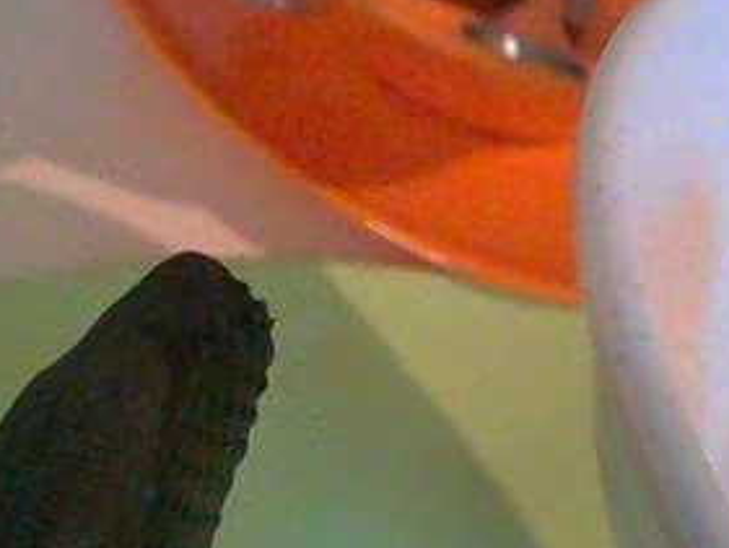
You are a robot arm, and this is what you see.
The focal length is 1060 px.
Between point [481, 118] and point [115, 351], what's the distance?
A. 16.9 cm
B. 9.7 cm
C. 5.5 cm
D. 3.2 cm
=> A
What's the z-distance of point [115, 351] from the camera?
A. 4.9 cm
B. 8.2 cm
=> B
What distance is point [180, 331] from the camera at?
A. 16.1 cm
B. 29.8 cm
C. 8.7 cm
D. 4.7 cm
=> C
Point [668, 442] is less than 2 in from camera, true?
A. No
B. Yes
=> A
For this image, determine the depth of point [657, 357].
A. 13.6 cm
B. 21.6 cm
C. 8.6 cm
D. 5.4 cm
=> C
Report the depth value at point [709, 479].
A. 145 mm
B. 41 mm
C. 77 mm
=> C
